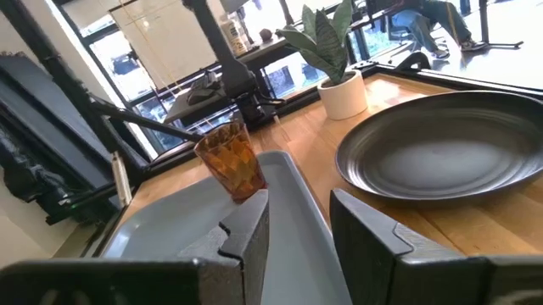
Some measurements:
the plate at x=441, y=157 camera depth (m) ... 0.37
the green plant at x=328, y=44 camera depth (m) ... 0.53
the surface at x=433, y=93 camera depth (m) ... 0.53
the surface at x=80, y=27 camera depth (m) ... 3.00
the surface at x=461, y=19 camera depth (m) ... 2.58
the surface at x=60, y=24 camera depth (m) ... 2.82
